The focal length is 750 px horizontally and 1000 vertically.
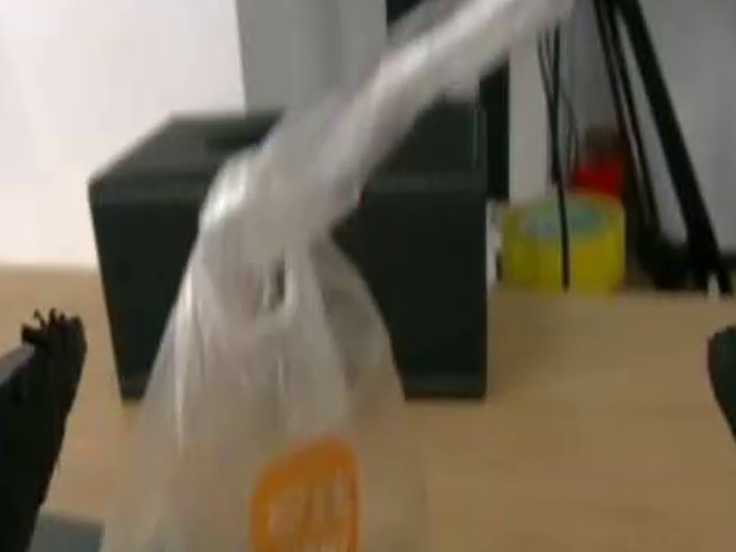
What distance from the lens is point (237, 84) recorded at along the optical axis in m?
0.520

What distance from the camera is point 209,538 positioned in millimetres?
164

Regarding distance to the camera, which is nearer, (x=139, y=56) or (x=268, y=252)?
(x=268, y=252)

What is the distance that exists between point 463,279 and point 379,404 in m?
0.191

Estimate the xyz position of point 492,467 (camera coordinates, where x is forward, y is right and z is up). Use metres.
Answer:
(0.340, 0.056, -0.065)

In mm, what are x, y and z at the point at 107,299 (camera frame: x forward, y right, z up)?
(394, -138, -9)

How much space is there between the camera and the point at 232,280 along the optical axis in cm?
15.5

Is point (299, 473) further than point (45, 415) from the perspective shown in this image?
Yes

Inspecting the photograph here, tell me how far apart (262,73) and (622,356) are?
28.9cm

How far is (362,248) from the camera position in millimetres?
367

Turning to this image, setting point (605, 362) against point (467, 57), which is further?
point (605, 362)

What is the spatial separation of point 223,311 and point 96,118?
1.450 feet

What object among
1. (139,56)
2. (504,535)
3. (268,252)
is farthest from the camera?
(139,56)

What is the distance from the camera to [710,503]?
0.314 m

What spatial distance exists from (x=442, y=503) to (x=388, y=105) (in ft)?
0.691

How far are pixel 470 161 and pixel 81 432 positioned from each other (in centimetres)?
23.5

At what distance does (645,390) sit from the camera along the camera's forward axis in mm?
383

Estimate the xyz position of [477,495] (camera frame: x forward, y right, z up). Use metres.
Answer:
(0.324, 0.047, -0.071)

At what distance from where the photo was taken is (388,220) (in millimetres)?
361

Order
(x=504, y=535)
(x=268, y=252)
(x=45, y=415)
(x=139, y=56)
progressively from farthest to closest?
(x=139, y=56)
(x=504, y=535)
(x=268, y=252)
(x=45, y=415)

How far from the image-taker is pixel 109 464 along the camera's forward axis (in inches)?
14.97

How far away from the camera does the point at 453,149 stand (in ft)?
1.305

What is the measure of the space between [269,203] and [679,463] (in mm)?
255
